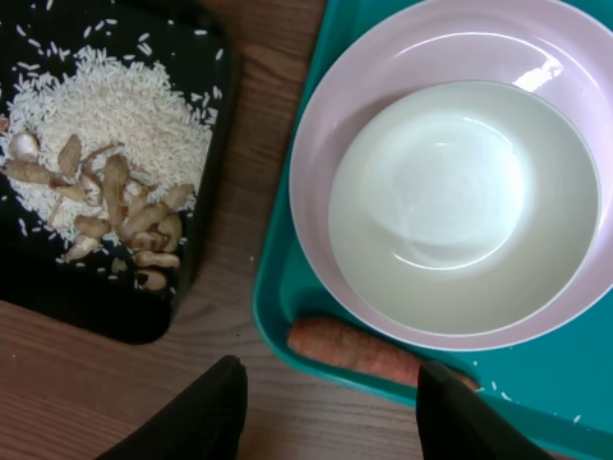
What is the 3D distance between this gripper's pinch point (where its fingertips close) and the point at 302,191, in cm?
13.6

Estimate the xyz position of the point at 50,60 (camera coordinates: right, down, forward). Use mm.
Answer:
(-144, -95, 242)

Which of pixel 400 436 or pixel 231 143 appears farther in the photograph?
pixel 400 436

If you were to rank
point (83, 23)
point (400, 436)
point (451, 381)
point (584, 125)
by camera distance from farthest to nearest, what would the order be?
point (400, 436) → point (83, 23) → point (584, 125) → point (451, 381)

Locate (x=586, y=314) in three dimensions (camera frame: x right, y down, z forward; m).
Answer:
(0.168, 0.051, 0.236)

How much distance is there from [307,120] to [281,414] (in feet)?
0.675

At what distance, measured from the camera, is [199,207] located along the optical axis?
249 millimetres

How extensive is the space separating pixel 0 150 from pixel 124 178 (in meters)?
0.087

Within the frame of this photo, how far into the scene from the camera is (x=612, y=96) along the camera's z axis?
18.5 centimetres

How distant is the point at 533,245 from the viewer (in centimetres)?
21.2

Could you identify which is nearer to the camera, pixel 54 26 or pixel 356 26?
pixel 356 26

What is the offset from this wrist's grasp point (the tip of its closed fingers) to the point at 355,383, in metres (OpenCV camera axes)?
(0.026, 0.062, 0.162)

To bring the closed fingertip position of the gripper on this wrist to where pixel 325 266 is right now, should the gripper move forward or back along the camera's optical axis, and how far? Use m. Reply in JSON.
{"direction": "forward", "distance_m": 0.132}

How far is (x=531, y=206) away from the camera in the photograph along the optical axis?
8.47 inches

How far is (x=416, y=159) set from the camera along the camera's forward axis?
220 millimetres

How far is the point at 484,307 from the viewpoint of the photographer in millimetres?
213

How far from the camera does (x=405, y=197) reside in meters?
0.227

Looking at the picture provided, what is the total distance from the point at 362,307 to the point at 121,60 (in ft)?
0.626

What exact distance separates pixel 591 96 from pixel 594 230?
6.5 cm

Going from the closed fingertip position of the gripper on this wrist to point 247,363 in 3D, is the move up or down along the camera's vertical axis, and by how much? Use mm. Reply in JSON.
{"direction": "down", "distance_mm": 57}

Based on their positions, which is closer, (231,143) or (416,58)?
(416,58)

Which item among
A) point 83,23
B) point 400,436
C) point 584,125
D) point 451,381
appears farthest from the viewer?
point 400,436

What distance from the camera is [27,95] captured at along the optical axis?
9.81 inches

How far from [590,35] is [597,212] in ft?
0.266

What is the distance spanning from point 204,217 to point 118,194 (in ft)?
0.162

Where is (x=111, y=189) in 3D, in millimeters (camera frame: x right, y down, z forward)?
(-110, -23, 242)

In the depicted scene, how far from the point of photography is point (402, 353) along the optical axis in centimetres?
24.7
